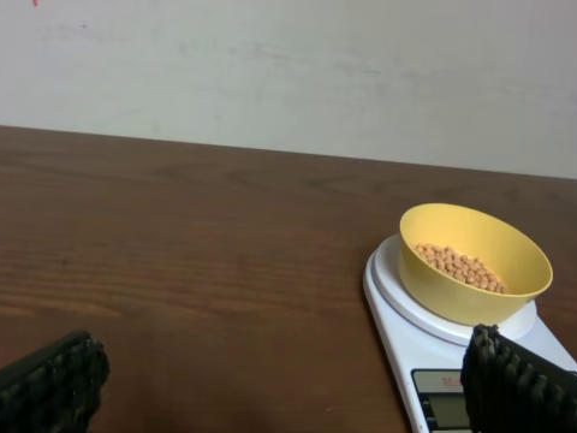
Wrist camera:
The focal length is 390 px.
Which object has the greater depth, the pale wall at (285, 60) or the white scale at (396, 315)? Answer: pale wall
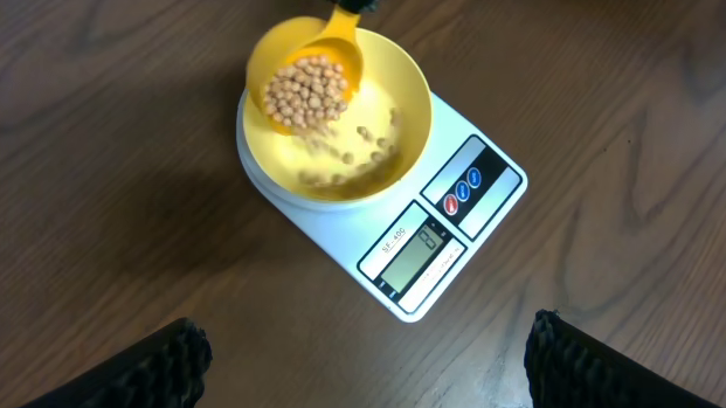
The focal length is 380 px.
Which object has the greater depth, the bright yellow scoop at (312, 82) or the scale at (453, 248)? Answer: scale
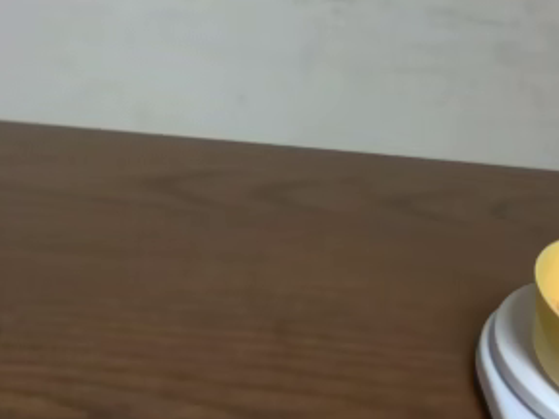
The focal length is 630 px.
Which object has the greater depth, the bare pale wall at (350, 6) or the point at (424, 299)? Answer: bare pale wall at (350, 6)
